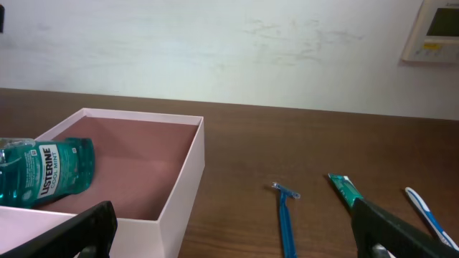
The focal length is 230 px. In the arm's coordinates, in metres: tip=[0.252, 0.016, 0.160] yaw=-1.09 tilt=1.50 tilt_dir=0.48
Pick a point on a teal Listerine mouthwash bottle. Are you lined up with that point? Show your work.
Teal Listerine mouthwash bottle: pixel (46, 168)
Where the gripper would land, going straight down: below the picture
Offset right in the picture ≈ -0.206 m
Offset up in the picture ≈ 0.144 m
Picture right, in the arm's axes = (cos(yaw), sin(yaw)) = (cos(-1.09), sin(-1.09)) = (0.462, -0.887)
Picture up, in the arm's axes = (-sin(yaw), cos(yaw)) = (0.887, 0.462)
Move = offset right × picture right + offset up × picture up = -0.206 × (0.462, -0.887) + 0.144 × (0.887, 0.462) = (0.033, 0.249) m
New position = tip + move = (0.252, 0.016) + (0.033, 0.249) = (0.285, 0.265) m
Length of the move = √(0.033² + 0.249²) = 0.251 m
Lined up (within 0.02 m)? 0.251 ≥ 0.02, so no
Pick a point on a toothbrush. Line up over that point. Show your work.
Toothbrush: pixel (418, 201)
Where the gripper would land, going straight down: below the picture
Offset right in the picture ≈ 0.273 m
Offset up in the picture ≈ 0.169 m
Picture right, in the arm's axes = (cos(yaw), sin(yaw)) = (cos(-1.09), sin(-1.09)) = (0.462, -0.887)
Picture up, in the arm's axes = (-sin(yaw), cos(yaw)) = (0.887, 0.462)
Move = offset right × picture right + offset up × picture up = 0.273 × (0.462, -0.887) + 0.169 × (0.887, 0.462) = (0.276, -0.164) m
New position = tip + move = (0.252, 0.016) + (0.276, -0.164) = (0.528, -0.148) m
Length of the move = √(0.276² + (-0.164)²) = 0.321 m
Already lined up (within 0.02 m)? 0.321 ≥ 0.02, so no
